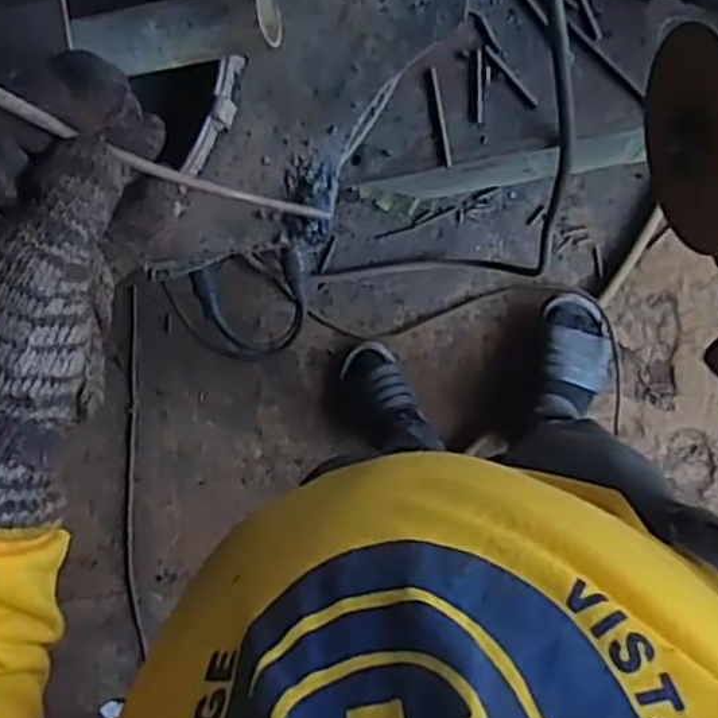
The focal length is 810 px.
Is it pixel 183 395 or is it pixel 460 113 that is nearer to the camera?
pixel 460 113

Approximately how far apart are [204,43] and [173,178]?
0.082 metres

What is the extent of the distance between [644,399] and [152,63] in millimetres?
994

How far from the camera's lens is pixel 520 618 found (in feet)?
0.877

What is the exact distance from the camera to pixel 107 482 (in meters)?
1.438

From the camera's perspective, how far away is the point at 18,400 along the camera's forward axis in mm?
272

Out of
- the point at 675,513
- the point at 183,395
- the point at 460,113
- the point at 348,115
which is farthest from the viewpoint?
the point at 183,395

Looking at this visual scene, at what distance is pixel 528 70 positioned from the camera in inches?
27.67

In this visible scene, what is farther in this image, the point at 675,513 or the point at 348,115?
the point at 675,513

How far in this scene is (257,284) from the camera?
1.308 m

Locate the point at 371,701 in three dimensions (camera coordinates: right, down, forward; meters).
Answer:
(0.003, 0.102, 0.244)

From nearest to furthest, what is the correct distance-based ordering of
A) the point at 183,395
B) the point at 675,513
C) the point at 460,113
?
the point at 675,513 < the point at 460,113 < the point at 183,395

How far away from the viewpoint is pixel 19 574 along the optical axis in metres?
0.292

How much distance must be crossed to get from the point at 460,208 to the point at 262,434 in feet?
1.609

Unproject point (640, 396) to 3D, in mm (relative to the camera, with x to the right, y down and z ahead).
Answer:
(415, 54, 1217)

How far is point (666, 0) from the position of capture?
2.179 ft

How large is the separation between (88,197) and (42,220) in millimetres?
19

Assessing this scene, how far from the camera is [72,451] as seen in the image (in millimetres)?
1422

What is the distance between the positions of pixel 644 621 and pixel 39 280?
0.763 ft

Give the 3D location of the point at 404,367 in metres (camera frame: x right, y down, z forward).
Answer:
(0.069, 0.011, 1.282)

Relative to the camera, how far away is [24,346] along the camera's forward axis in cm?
26.8

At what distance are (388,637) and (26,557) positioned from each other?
138mm
